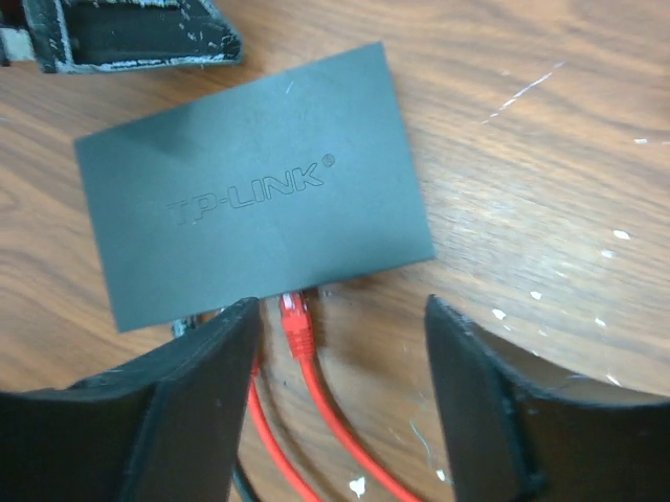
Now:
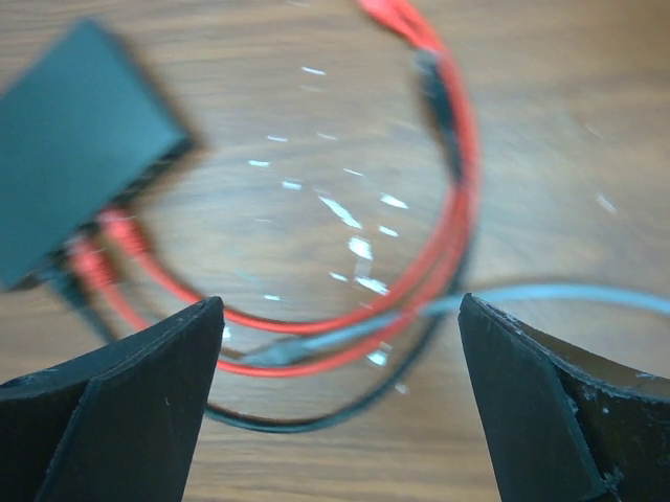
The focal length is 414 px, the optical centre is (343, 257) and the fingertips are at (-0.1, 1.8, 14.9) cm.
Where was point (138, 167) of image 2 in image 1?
[371, 255]
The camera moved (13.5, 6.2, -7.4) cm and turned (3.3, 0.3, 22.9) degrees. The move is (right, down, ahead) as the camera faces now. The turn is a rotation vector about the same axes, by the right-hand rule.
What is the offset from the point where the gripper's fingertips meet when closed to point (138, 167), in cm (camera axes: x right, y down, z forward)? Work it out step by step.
In image 1: (371, 255)
Lens distortion: small
Without the rotation = (371, 255) rotated by (-3.3, -0.3, -22.9) degrees = (371, 268)
Parallax in x = 371 - 138 = 233 px
Pixels from centre = 371 - 343 = 28 px
Depth = (focal length * move right - pixels from centre * move ahead) / parallax = (414 * 13.5 - 28 * (-7.4)) / 233 = (5589 - (-207.2)) / 233 = 5796.2 / 233 = 24.9 cm
Right of the camera ~ -12.5 cm
Down from the camera ~ -5.5 cm
From the fingertips = (right, down, depth) - fingertips = (-12.5, -5.5, 24.9) - (-0.1, 1.8, 14.9) = (-12.4, -7.3, 10.0) cm
Between the fingers? no
